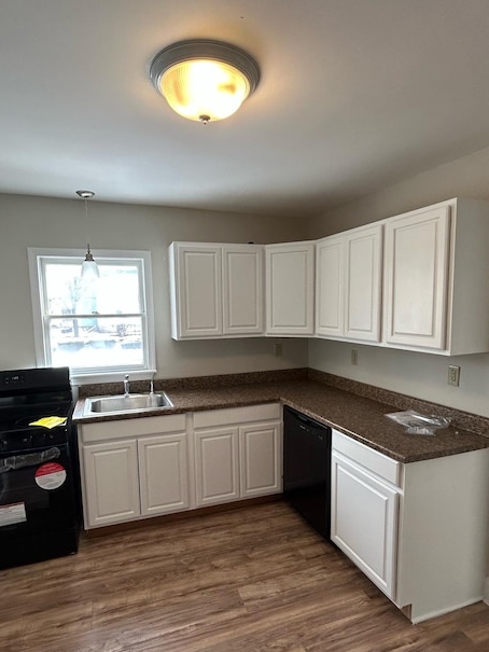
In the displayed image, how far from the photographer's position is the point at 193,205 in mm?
3281

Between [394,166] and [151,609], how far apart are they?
298cm

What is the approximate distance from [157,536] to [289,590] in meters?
1.06

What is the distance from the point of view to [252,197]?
3.10 meters

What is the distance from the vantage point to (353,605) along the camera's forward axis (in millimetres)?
1988

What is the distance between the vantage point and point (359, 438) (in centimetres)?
211

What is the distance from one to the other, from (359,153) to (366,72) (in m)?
0.78

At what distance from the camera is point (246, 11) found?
1147mm

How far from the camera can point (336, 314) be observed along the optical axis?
9.46 ft

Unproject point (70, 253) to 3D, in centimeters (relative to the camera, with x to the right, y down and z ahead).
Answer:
(-143, -58, 304)

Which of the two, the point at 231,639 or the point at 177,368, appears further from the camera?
the point at 177,368

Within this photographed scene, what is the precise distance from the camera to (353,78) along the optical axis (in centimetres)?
149

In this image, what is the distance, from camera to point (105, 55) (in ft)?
4.31

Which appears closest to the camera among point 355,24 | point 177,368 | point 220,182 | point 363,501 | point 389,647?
point 355,24

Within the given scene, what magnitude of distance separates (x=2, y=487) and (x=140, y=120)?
7.46ft

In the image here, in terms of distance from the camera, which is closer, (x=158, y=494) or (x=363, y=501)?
(x=363, y=501)

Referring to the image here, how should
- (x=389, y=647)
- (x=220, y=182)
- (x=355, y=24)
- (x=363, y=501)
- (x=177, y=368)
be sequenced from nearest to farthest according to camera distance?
(x=355, y=24), (x=389, y=647), (x=363, y=501), (x=220, y=182), (x=177, y=368)

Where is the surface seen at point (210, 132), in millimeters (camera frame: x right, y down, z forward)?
(-172, -942, 1891)

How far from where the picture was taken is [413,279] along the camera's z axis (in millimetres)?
2204

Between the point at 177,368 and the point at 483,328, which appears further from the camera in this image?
the point at 177,368

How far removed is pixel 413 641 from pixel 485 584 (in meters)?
0.59

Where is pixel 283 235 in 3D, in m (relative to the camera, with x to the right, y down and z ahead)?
(0.38, -0.88, 3.77)

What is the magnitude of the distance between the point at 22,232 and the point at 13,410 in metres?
1.37
